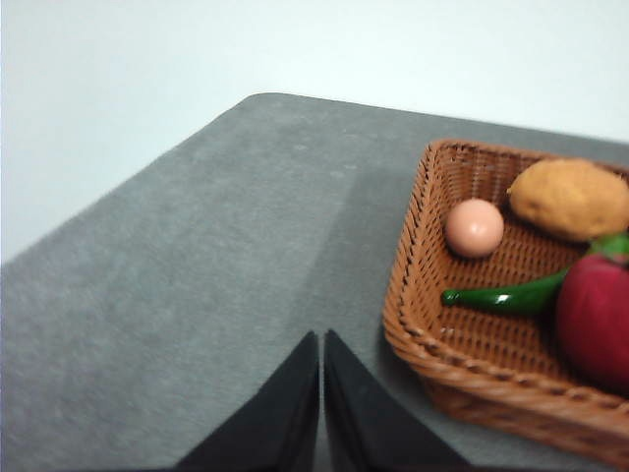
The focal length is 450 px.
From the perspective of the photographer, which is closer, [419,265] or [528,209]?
[419,265]

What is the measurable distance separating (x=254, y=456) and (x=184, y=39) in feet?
2.508

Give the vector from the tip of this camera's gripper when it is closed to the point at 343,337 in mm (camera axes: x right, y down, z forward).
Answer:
(13, 35, 163)

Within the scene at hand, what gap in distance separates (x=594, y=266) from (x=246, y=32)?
2.007ft

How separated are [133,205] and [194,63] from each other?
42.1 centimetres

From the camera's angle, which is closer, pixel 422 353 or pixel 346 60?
pixel 422 353

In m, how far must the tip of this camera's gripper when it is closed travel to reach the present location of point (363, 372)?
0.027

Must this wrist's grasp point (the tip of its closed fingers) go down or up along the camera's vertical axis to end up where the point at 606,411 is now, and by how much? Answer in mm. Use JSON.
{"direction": "down", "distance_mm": 42}

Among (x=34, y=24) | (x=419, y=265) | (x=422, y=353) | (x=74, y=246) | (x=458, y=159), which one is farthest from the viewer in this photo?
(x=34, y=24)

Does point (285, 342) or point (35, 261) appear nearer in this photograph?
point (285, 342)

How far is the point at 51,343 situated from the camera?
26.3cm

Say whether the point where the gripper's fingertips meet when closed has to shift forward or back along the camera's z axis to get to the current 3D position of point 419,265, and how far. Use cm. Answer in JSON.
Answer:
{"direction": "forward", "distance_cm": 14.1}

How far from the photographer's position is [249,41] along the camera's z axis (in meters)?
0.695

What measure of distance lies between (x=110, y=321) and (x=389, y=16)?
55.8 centimetres

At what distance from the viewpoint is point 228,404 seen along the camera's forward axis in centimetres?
23.9

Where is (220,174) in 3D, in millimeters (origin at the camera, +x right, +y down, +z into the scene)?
(-105, -65, 465)

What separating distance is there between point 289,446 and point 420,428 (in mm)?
23

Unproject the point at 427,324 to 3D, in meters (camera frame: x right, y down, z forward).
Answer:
(0.063, 0.053, 0.268)

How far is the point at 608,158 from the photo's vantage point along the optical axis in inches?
23.31

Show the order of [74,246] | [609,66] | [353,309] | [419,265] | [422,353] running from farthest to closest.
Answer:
1. [609,66]
2. [74,246]
3. [353,309]
4. [419,265]
5. [422,353]

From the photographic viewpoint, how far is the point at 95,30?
70.9cm

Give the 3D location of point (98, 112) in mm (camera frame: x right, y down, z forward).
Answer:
(-382, -213, 770)

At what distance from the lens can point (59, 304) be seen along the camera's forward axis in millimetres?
291

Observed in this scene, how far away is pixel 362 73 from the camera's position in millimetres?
682

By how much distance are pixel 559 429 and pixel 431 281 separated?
0.353 feet

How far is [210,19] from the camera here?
2.267 feet

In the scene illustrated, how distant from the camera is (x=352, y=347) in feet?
0.918
